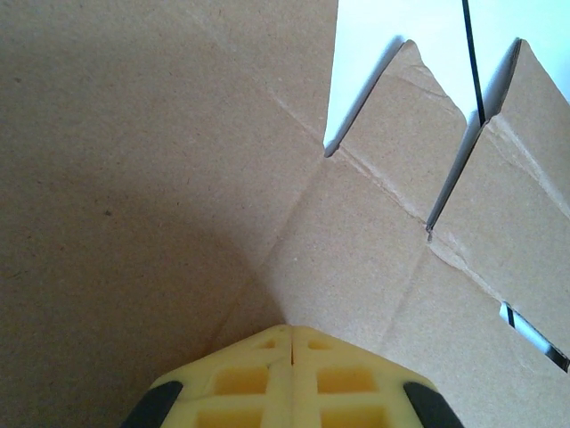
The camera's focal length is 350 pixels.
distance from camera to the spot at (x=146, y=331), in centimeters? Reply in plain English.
The distance from the camera to the spot at (x=146, y=331) is 7.9 cm.
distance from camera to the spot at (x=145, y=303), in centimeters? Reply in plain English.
The distance from the camera to the spot at (x=145, y=303) is 7.9 cm.
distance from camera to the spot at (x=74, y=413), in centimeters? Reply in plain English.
The distance from the camera to the spot at (x=74, y=413) is 7.2 cm.
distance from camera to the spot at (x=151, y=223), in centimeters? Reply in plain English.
The distance from the camera to the spot at (x=151, y=223) is 7.9 cm.
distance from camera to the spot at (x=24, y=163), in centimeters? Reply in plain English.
The distance from the camera to the spot at (x=24, y=163) is 6.8 cm.
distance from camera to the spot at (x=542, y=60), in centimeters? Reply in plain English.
The distance from the camera to the spot at (x=542, y=60) is 15.9 cm.
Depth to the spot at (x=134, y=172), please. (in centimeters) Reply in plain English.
The estimated depth of the spot at (x=134, y=172) from the camera is 7.7 cm.
